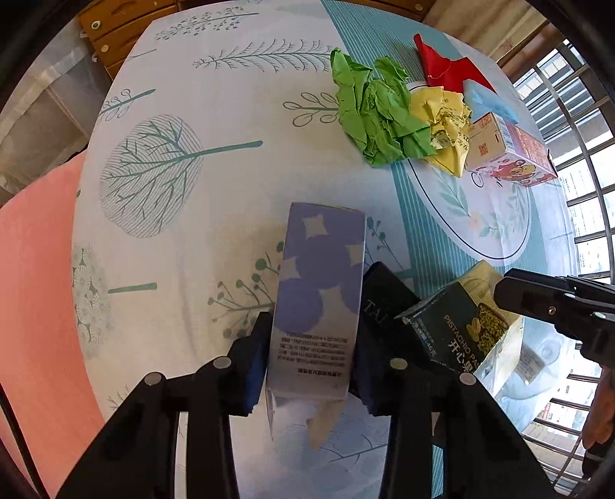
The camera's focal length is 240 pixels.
The distance between the lens and the yellow box at (461, 326) is 9.3 centimetres.
The depth of the purple box at (319, 292) is 9.3 centimetres.
The camera is separated from the green paper at (377, 115) by 12.0 centimetres.
Of pixel (495, 223) and pixel (183, 209), the camera is farther from pixel (495, 223).
Out of pixel (331, 215) and pixel (431, 292), the one further from the camera is pixel (431, 292).
Pixel (145, 333) lies at roughly 11.7 centimetres from the camera.
The depth of pixel (386, 235) is 14.5 centimetres.
